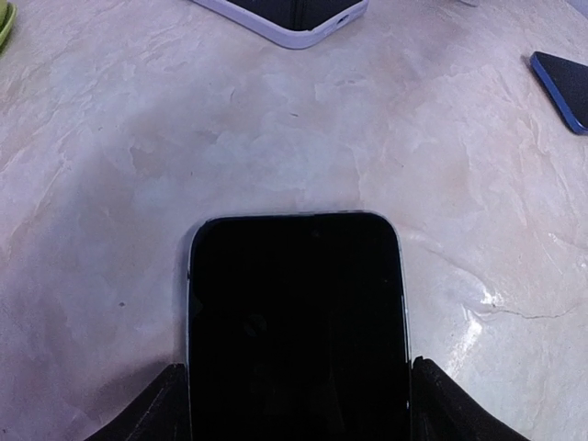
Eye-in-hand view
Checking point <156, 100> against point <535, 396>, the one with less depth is point <535, 396>.
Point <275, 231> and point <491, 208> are 9.9 centimetres apart.
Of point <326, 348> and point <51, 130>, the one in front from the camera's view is point <326, 348>.
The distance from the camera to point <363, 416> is 8.8 centimetres.
